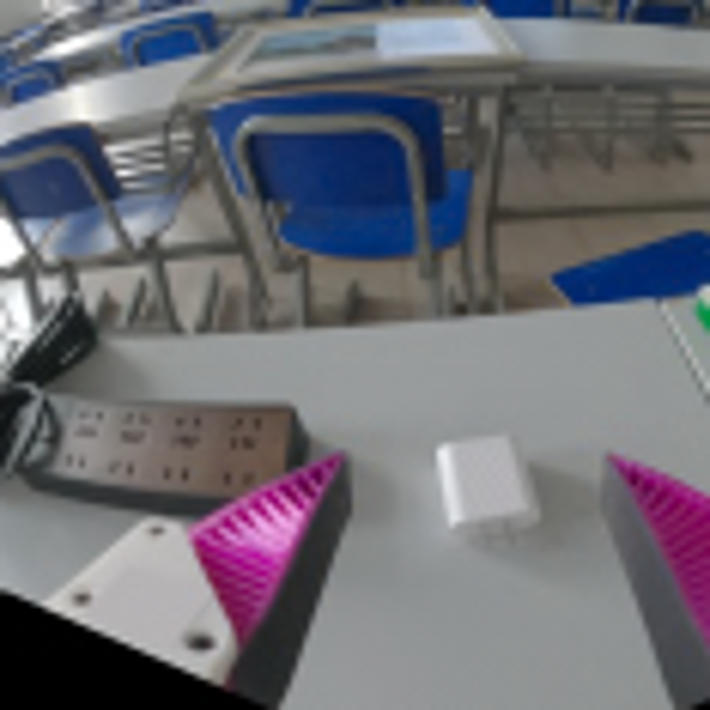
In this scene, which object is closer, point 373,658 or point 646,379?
point 373,658

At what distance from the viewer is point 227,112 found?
29.71 inches

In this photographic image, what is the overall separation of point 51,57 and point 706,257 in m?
2.368

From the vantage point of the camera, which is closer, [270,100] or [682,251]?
[270,100]

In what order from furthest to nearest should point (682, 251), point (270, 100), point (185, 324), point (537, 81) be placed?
point (185, 324) > point (682, 251) > point (537, 81) > point (270, 100)

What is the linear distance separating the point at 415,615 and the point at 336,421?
0.466 ft

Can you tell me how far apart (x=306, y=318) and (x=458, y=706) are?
1053 mm

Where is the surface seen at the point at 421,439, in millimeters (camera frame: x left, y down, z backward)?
(-41, 55, -339)

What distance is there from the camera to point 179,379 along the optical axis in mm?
403

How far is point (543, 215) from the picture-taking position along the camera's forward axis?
4.539ft

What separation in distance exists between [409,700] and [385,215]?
0.963m

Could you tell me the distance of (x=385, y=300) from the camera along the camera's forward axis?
1.566 m

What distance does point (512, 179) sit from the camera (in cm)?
195.2

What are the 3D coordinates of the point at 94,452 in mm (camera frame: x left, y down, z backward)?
(180, 71, -323)

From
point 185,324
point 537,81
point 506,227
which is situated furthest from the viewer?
point 506,227

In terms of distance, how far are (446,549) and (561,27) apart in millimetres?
1173

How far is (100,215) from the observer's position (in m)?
1.301

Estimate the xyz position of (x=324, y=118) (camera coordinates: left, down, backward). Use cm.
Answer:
(5.4, -33.0, -70.5)

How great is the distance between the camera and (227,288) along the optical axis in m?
1.731

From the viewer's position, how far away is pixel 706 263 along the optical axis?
86.9 cm

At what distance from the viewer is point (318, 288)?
163.6cm

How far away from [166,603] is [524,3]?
1842 millimetres

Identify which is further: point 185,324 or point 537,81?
point 185,324
